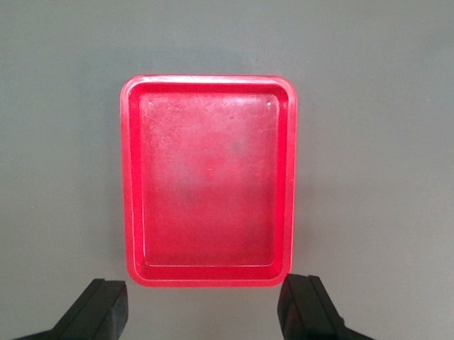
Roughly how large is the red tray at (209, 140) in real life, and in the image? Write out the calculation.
Actual size ≈ 33.0 cm
Edges: (208, 76), (208, 286)
Size in the image = 286 - 76 = 210 px
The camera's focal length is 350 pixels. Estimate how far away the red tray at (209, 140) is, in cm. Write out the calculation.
Distance = focal length * actual size / size in the image = 350 * 33.0 / 210 = 55.0 cm
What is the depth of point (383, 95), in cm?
55.5
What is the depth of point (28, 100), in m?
0.55
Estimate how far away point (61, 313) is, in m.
0.60
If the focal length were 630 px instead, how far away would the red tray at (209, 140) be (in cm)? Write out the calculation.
Distance = focal length * actual size / size in the image = 630 * 33.0 / 210 = 99.0 cm
